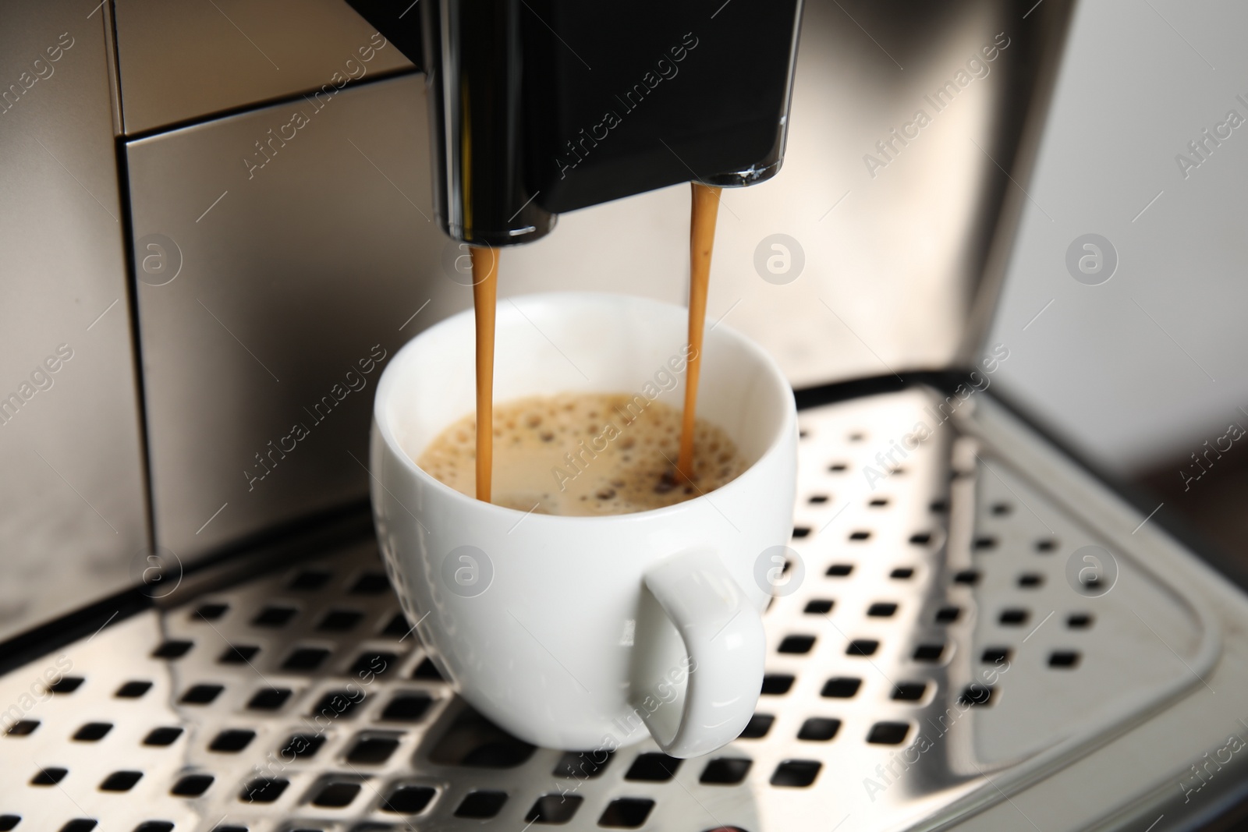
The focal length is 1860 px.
**Question:** Length of the straight line joining the white ceramic cup at 588,574 and the coffee crema foam at 586,455? A rough figure will do.
**Answer:** ~6 cm.

**Question:** Depth reading at the white ceramic cup? A rough figure will do.
**Answer:** ~34 cm.

**Question:** Can you tell how far the coffee crema foam is from the camera? A rough figure will do.
**Answer:** ~41 cm.

**Question:** Am I right that point 519,23 is closer to the camera than point 101,668, or not?
**Answer:** Yes.

**Question:** Give the depth of the cup handle relative to the camera. A rough figure will do.
**Answer:** ~33 cm.

**Question:** Depth of point 892,369 from the viewer? A rough figure will do.
**Answer:** ~49 cm.

